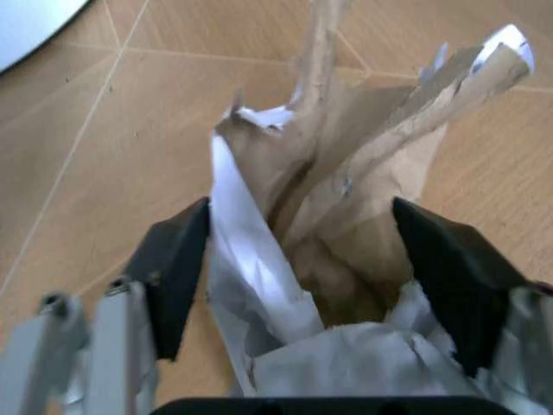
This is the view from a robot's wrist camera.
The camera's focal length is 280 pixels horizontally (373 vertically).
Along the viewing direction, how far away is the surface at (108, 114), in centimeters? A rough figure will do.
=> 25 cm.
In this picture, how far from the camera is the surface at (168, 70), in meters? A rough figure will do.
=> 0.25 m.
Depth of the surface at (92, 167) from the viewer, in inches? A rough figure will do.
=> 9 in.
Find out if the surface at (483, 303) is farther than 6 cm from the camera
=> Yes.
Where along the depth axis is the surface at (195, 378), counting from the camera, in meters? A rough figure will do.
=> 0.17 m.
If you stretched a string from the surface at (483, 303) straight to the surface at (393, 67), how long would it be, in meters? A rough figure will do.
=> 0.17 m.
